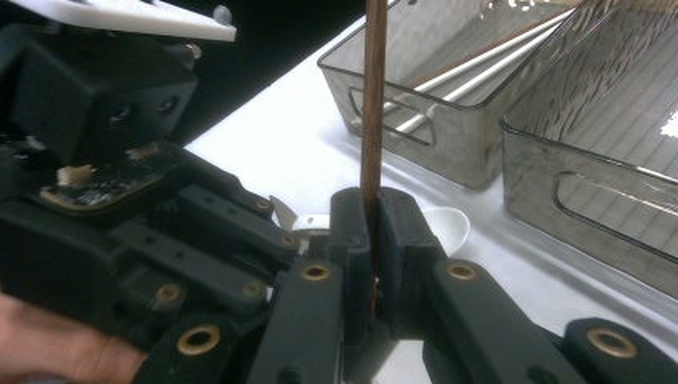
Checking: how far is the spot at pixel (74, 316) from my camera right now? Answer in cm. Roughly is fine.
roughly 9 centimeters
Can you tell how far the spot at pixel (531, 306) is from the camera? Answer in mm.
roughly 189 millimeters
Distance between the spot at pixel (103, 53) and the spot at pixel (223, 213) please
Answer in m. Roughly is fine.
roughly 0.06 meters
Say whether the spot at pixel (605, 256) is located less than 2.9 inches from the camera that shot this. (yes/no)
no
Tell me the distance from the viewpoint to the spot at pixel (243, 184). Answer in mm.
roughly 344 millimeters
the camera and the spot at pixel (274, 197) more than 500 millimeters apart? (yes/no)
no
